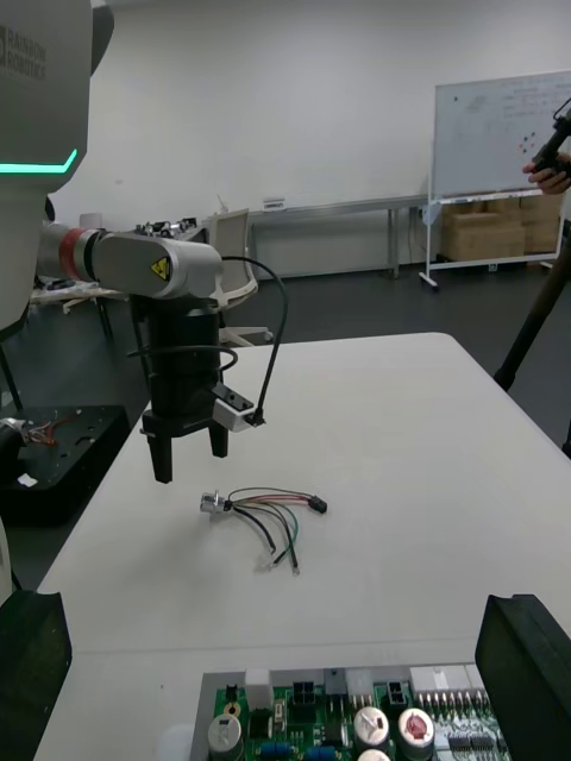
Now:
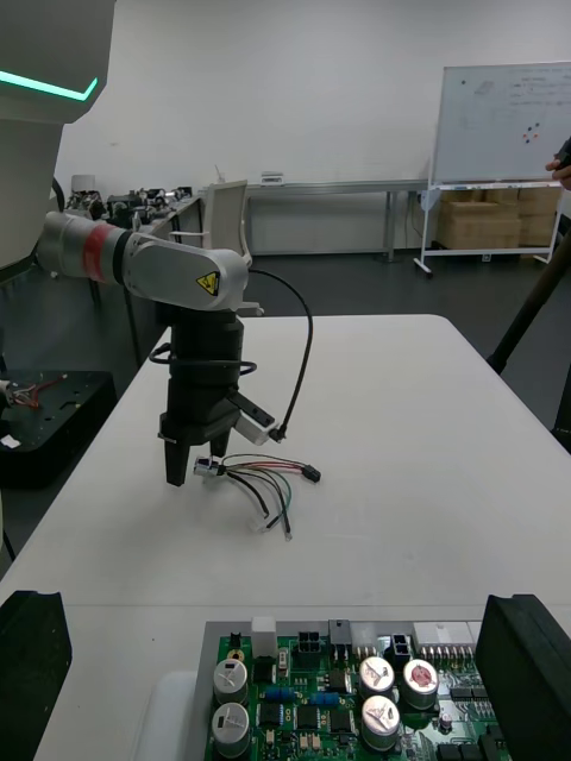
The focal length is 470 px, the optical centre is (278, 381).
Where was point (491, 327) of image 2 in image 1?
[502, 337]
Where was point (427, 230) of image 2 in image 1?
[431, 244]
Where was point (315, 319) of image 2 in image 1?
[319, 344]
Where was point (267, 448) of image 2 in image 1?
[273, 479]
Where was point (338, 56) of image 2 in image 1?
[331, 83]
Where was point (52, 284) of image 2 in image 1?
[65, 320]
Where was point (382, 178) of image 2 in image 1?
[382, 197]
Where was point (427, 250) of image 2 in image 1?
[432, 263]
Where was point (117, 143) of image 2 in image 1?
[121, 181]
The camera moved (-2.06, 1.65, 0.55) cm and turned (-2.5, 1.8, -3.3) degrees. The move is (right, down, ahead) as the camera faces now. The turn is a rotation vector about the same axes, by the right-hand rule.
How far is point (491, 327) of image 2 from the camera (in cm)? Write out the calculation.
In image 1: (502, 337)
Lens distortion: small
Without the rotation = (502, 337) rotated by (2.5, -1.8, 3.3) degrees = (488, 329)
Parallax in x = 488 - 491 = -3 px, too small to triangulate
Depth by eye: about 307.7 cm
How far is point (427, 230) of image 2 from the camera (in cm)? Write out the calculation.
In image 1: (431, 244)
Lens distortion: small
Without the rotation = (431, 244) rotated by (2.5, -1.8, 3.3) degrees = (425, 232)
Parallax in x = 425 - 427 = -2 px, too small to triangulate
Depth by eye: about 467.8 cm
